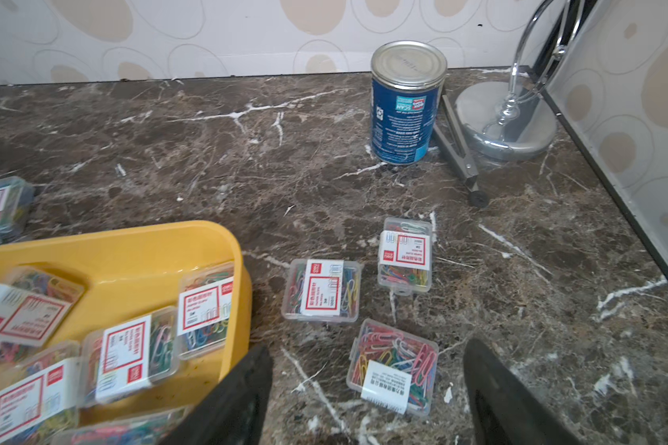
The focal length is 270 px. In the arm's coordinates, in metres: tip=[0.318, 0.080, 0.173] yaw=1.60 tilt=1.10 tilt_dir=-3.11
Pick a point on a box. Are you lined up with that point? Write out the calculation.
Box: at (395, 363)
Spot straight below the gripper: (369, 389)
Gap right in the picture: about 0.021 m
Gap up in the picture: about 0.017 m
Picture right, in the arm's axes = (cos(yaw), sin(yaw)) = (cos(1.60), sin(1.60)) = (-0.029, 1.000)
Picture up, in the arm's axes = (-sin(yaw), cos(yaw)) = (-1.000, -0.029)
Move = gap right * picture right + gap up * picture up = 0.021 * (-0.029, 1.000) + 0.017 * (-1.000, -0.029) = (-0.018, 0.021) m
New position = tip + move = (0.318, 0.080) + (-0.018, 0.021) = (0.300, 0.101) m
Distance to move = sqrt((-0.018)^2 + 0.021^2) = 0.028 m
Lined up (within 0.02 m)? 0.028 >= 0.02, so no
